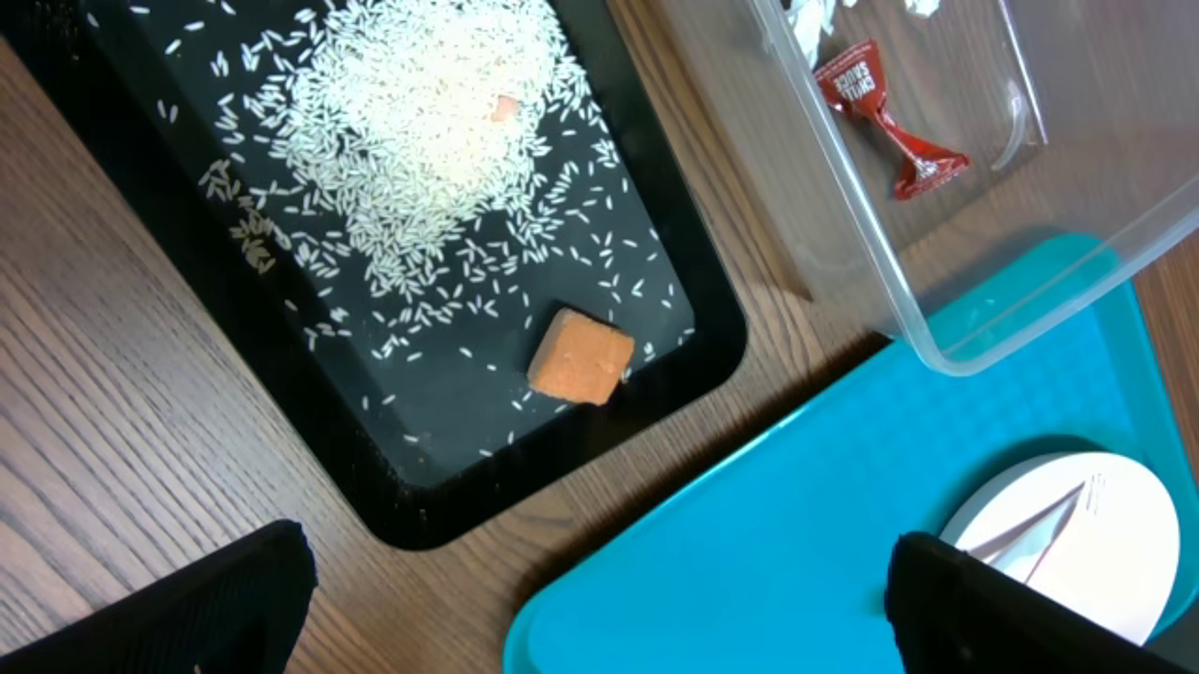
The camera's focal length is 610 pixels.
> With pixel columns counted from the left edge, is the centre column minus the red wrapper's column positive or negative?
Negative.
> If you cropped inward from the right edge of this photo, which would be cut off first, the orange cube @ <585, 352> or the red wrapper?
The red wrapper.
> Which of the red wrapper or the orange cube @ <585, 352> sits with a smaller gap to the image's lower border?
The orange cube.
